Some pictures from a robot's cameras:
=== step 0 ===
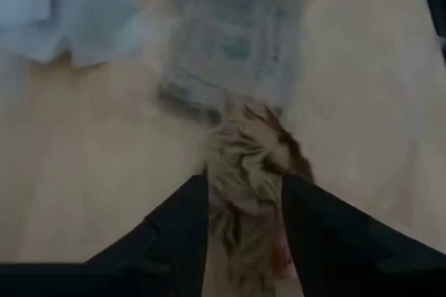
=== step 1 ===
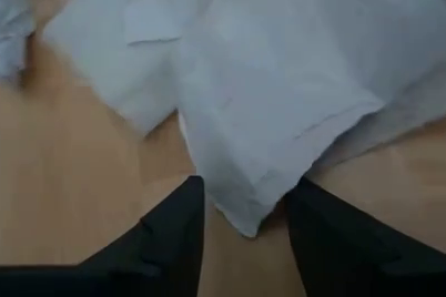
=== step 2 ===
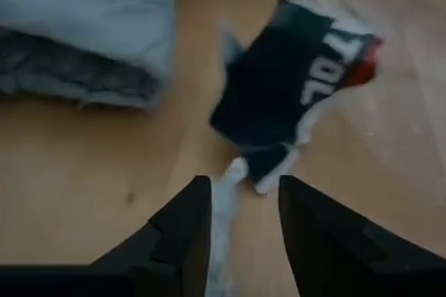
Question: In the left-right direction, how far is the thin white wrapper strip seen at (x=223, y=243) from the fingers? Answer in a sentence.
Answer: Lining my fingers up with the thin white wrapper strip seen at (x=223, y=243) takes a sideways move of 0.3 inches to the left.

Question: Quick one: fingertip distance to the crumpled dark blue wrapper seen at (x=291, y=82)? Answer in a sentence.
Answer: The crumpled dark blue wrapper seen at (x=291, y=82) sits 3.2 inches from the gripper's fingertips.

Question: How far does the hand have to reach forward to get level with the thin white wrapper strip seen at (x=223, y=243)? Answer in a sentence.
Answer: In the pointing direction, the distance still to close between the jaws and the thin white wrapper strip seen at (x=223, y=243) is 0.7 inches.

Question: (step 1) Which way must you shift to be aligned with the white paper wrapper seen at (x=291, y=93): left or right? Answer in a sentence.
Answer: To bring the tool in line with the white paper wrapper seen at (x=291, y=93), nudge it right.

